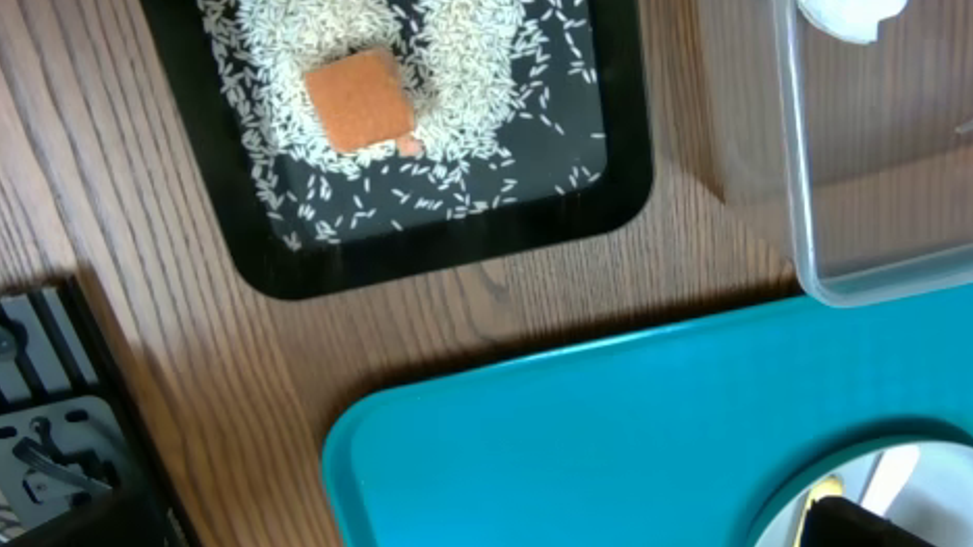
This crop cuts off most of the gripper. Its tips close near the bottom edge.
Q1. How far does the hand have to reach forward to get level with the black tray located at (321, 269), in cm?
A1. 22.4 cm along the approach axis.

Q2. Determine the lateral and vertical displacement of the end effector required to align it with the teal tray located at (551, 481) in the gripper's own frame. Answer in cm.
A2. You'd move 4.0 cm right and 20.5 cm down.

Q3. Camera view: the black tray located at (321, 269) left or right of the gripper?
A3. From what I can see, left.

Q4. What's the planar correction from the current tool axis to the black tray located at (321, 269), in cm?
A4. Move 7.8 cm left and 6.5 cm down.

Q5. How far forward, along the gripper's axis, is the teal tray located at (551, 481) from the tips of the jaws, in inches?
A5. That'd be 9.1 in.

